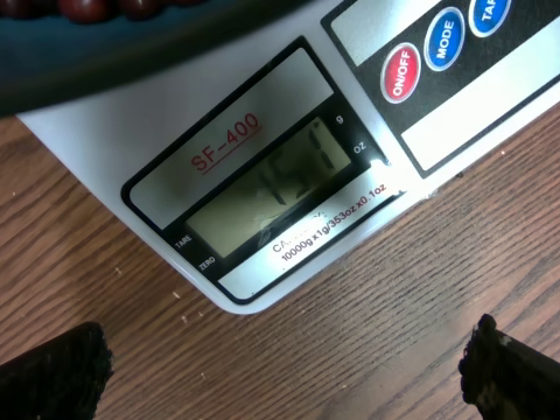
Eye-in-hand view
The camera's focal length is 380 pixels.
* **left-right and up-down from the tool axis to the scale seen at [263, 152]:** 8mm left, 39mm up.
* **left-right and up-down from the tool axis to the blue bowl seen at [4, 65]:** 79mm left, 63mm up.
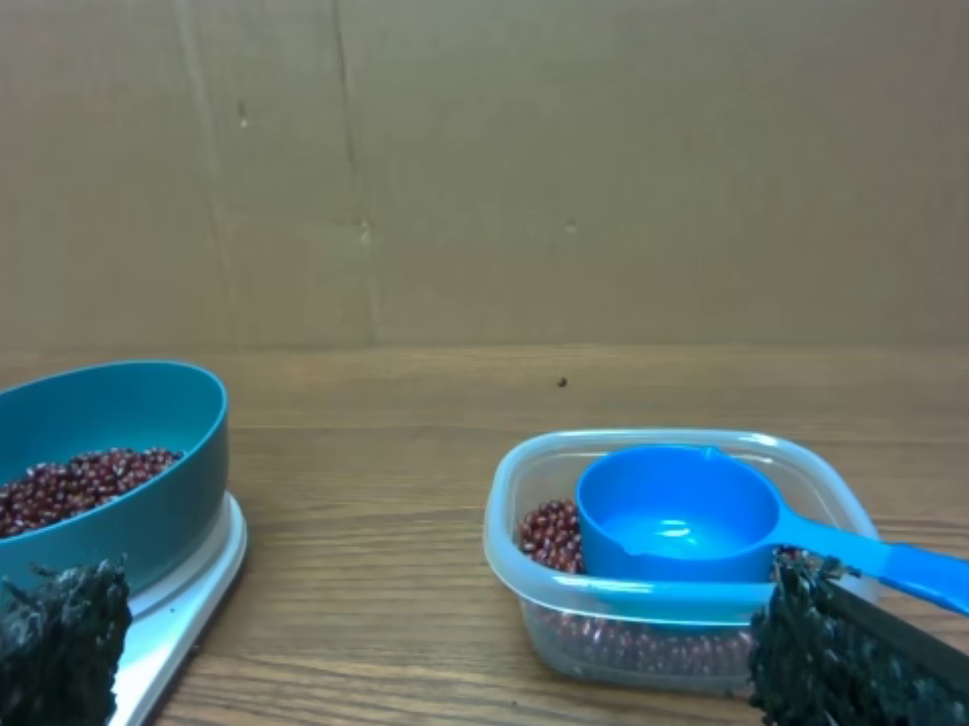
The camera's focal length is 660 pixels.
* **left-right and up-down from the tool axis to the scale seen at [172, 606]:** 140mm left, 173mm down.
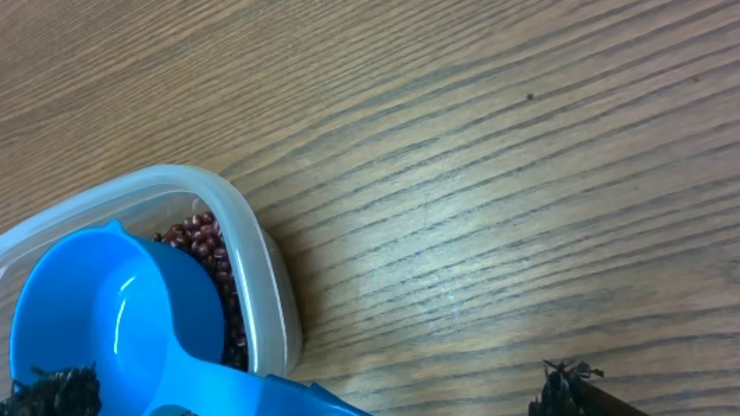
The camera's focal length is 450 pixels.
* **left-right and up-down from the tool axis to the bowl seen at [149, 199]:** 73mm left, 3mm up.
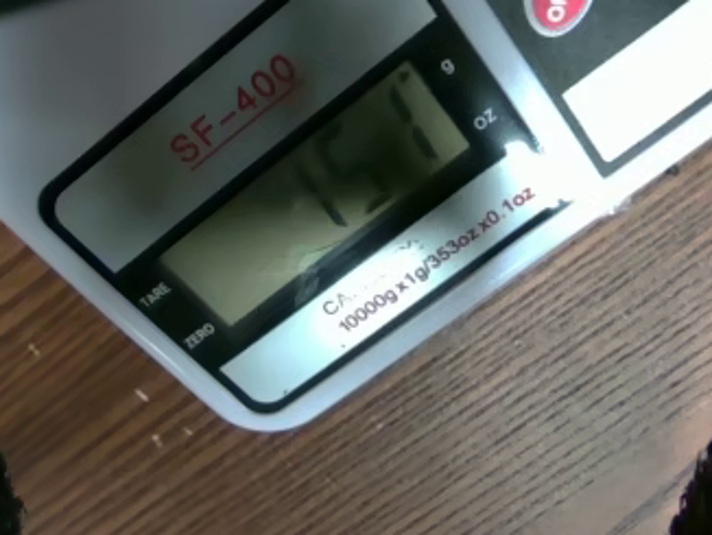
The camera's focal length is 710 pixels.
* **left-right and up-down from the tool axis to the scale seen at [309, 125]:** 8mm left, 40mm up.
